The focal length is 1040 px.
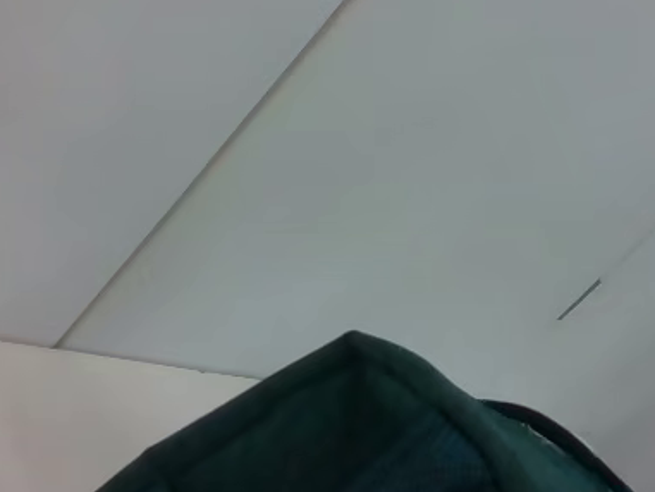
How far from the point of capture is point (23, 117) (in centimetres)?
38.7

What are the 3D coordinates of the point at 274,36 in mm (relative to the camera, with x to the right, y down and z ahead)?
(-21, -83, 419)

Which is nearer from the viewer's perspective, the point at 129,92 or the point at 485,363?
the point at 129,92

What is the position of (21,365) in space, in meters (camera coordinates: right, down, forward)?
(-0.135, 0.053, 0.471)

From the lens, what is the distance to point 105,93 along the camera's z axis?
39.8 cm

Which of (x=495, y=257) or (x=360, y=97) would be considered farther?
(x=495, y=257)

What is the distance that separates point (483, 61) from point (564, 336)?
0.34 m

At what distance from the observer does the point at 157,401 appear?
1.724 feet

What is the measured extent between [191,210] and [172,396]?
118 mm

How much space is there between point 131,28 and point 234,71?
2.05 inches

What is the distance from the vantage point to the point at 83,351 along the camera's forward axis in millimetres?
509

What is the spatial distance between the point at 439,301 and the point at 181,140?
0.26 meters

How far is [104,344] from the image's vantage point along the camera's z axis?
1.676 ft

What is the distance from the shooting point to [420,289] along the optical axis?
2.046ft

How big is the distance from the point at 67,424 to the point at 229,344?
0.12m

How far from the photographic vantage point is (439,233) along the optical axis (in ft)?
1.92

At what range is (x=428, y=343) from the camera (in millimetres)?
680

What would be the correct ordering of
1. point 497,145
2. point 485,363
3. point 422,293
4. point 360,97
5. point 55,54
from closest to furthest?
point 55,54 → point 360,97 → point 497,145 → point 422,293 → point 485,363

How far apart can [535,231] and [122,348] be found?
265 millimetres

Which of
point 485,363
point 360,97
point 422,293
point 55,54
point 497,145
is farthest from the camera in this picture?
point 485,363

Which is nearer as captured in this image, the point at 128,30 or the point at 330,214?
the point at 128,30

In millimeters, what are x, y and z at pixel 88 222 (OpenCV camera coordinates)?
(-100, -10, 443)

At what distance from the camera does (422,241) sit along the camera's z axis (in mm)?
583
